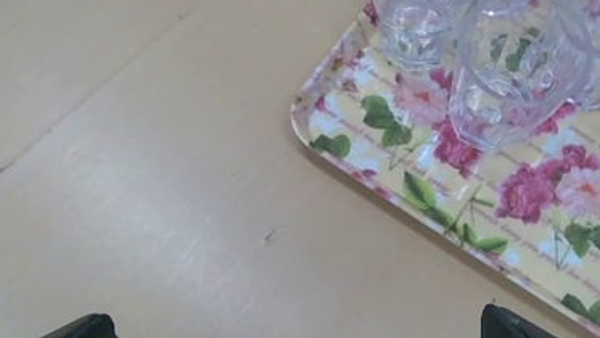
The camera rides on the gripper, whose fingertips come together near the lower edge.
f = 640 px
Q1. Along the tool's pointing axis, how far past the tip is the flowered cream rectangular tray located at (546, 213)? Tell me briefly.
A1. About 15.7 centimetres, forward only.

Q2. Say whether the flowered cream rectangular tray located at (546, 213) is left of the gripper.
A2. nope

